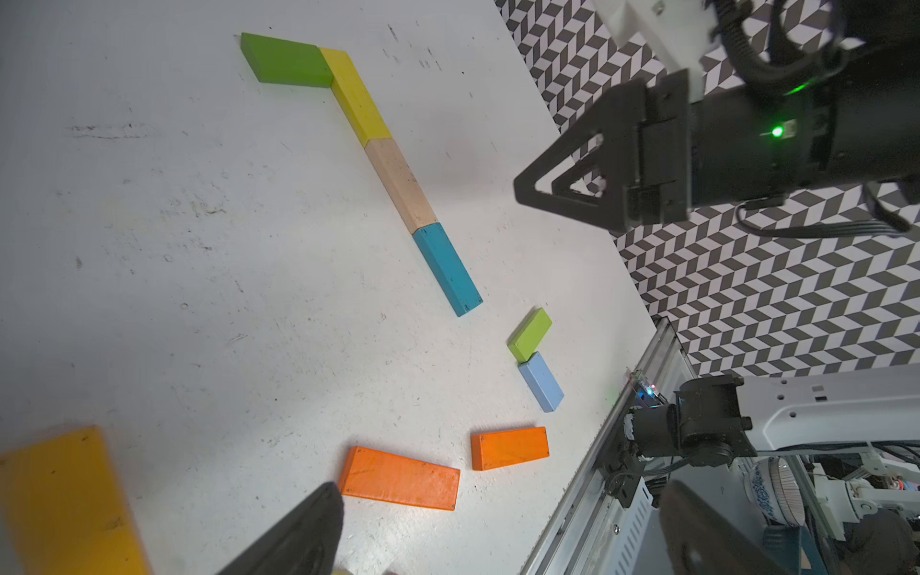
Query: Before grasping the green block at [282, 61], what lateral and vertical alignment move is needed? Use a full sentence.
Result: Relative to where the gripper currently aims, the green block at [282, 61] lies 0.173 metres to the left and 0.139 metres up.
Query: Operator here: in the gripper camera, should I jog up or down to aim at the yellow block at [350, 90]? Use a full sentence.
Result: As shown by the wrist cam, the gripper reaches the yellow block at [350, 90] in aim by moving up.
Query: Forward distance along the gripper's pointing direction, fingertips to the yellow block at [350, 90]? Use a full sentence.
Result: Along the tool axis, the yellow block at [350, 90] sits beyond the tool tip by 0.307 metres.
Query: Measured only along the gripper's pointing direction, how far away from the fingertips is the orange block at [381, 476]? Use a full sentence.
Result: In the pointing direction, the distance still to close between the jaws and the orange block at [381, 476] is 0.091 metres.
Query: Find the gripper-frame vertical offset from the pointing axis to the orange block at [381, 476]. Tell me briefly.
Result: Move the gripper 0.116 metres down.
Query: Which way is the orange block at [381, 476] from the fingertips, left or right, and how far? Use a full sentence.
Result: I need to move sideways to line up with the orange block at [381, 476], and the move is 0.074 metres to the left.
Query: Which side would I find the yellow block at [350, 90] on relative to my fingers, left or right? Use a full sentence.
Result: Relative to my fingers, the yellow block at [350, 90] is on my left.
